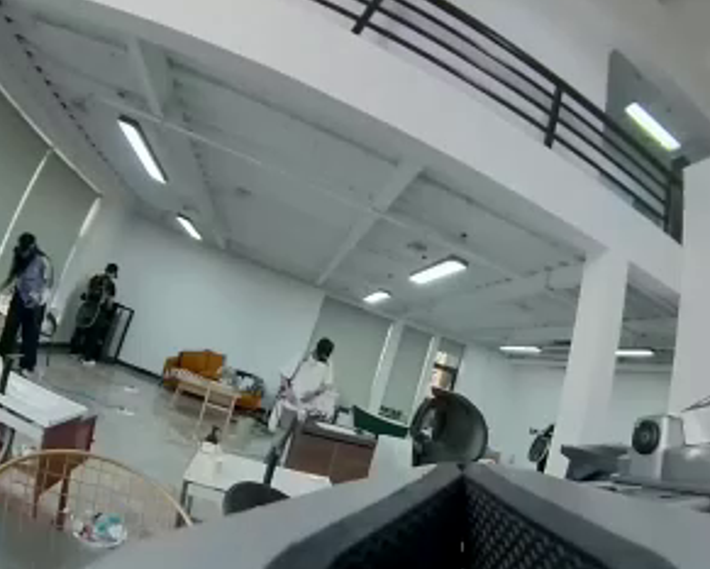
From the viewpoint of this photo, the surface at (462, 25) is 2.33 m away.
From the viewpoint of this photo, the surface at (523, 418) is 5.29 m away.
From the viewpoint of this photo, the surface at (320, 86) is 1.81 m away.
